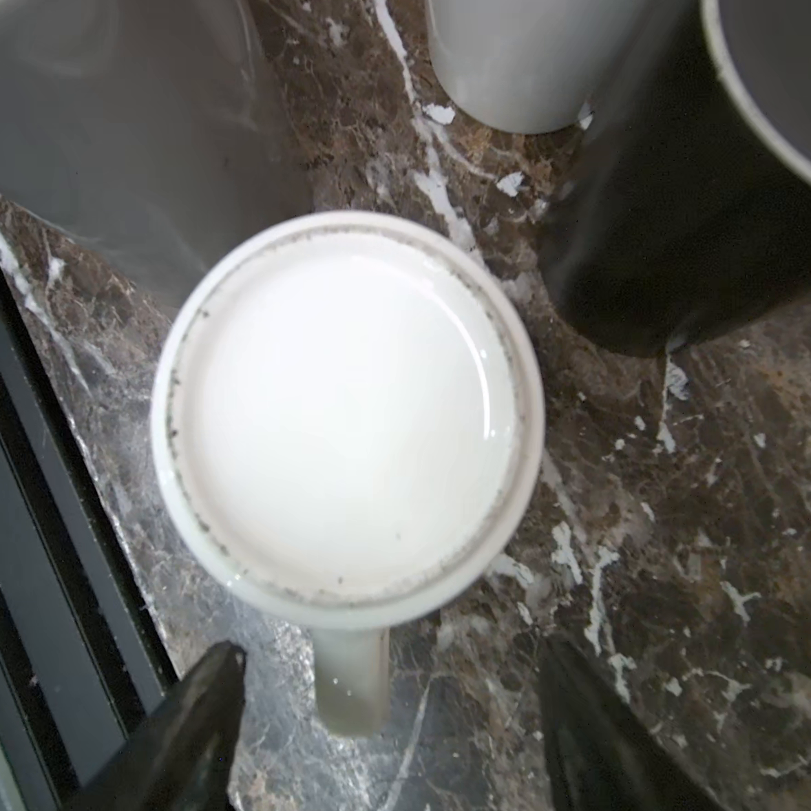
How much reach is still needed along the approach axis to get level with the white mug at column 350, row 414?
Approximately 17 millimetres

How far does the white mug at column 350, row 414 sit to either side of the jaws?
Left by 8 millimetres

